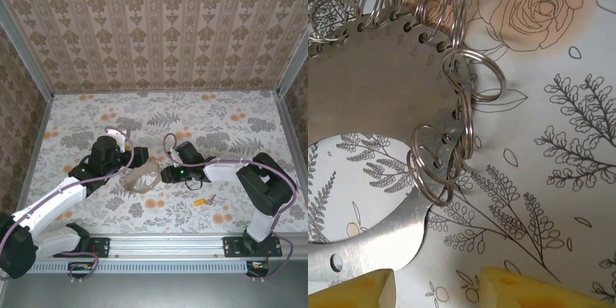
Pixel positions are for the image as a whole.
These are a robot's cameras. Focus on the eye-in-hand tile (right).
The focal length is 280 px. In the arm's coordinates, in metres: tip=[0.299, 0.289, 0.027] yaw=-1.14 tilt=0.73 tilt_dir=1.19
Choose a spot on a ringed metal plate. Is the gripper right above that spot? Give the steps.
Ringed metal plate: at (366, 108)
Going straight down, the gripper lands at: (455, 271)
Gap right in the image ≈ -0.043 m
Gap up in the image ≈ 0.068 m
Image right, in the arm's axes = (cos(yaw), sin(yaw)) = (cos(-1.14), sin(-1.14)) = (0.418, -0.909)
Image up, in the arm's axes = (-sin(yaw), cos(yaw)) = (0.909, 0.418)
Move = gap right · image right + gap up · image up = -0.043 · (0.418, -0.909) + 0.068 · (0.909, 0.418) = (0.044, 0.068) m
Target = tip + move = (0.299, 0.289) + (0.044, 0.068) = (0.343, 0.357) m
Length of the move = √(0.044² + 0.068²) = 0.081 m
Lined up (within 0.02 m)? 0.081 ≥ 0.02, so no
